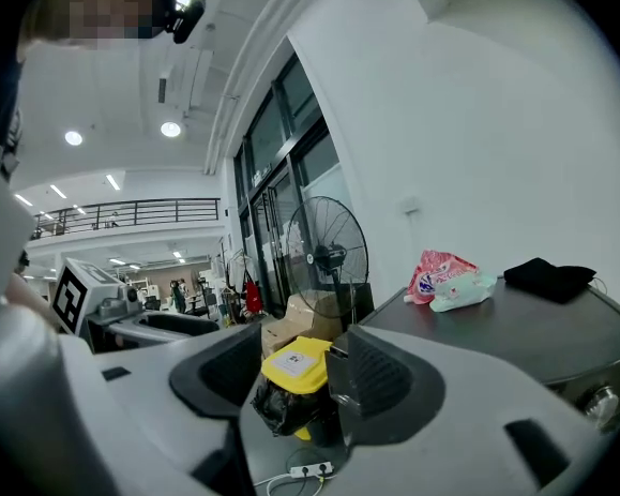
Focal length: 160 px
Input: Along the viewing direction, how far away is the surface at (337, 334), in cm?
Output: 141.8 cm
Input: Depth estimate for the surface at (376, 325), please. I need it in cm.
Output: 38.4 cm
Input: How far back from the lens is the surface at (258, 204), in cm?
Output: 326.7 cm
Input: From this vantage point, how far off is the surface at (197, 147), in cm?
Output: 394.6 cm
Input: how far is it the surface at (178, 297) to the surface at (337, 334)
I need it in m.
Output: 3.378 m
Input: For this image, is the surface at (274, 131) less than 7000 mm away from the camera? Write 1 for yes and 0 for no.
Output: 1
